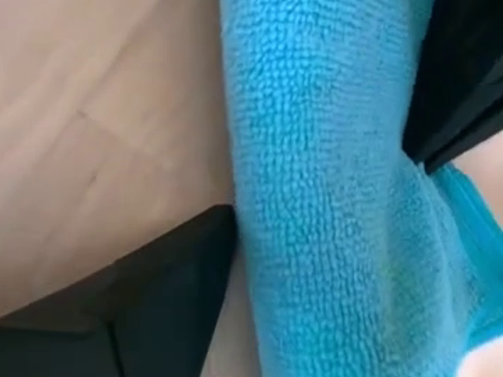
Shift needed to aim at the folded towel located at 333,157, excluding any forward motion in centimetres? left by 1 / up by 2
